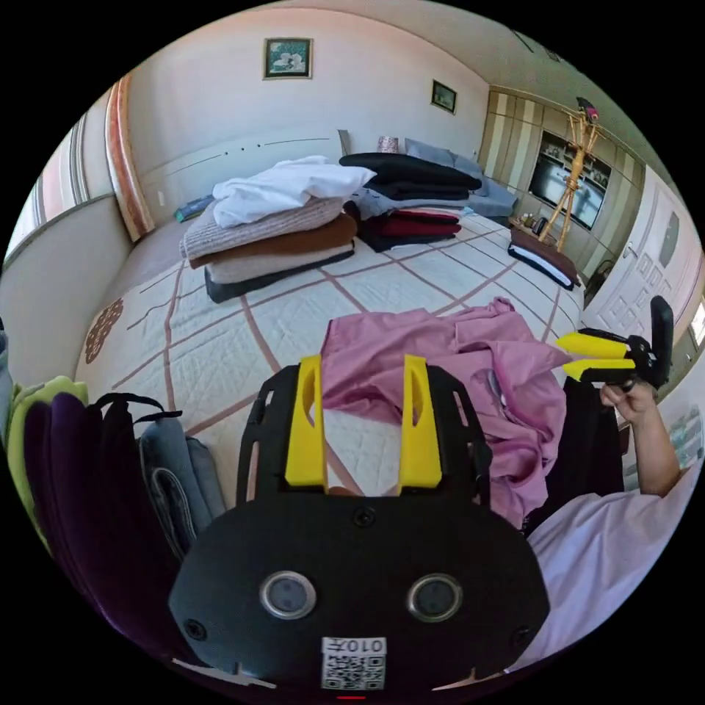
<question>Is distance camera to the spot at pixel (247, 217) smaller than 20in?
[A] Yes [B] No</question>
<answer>A</answer>
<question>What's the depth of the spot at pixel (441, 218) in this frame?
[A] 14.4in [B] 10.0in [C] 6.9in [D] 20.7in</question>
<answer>D</answer>
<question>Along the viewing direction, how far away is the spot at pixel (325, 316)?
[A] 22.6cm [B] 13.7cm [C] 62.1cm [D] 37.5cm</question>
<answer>D</answer>
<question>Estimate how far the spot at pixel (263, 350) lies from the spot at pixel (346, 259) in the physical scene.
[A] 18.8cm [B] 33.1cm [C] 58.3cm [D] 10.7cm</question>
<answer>B</answer>
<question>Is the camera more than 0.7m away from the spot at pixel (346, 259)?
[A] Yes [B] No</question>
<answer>B</answer>
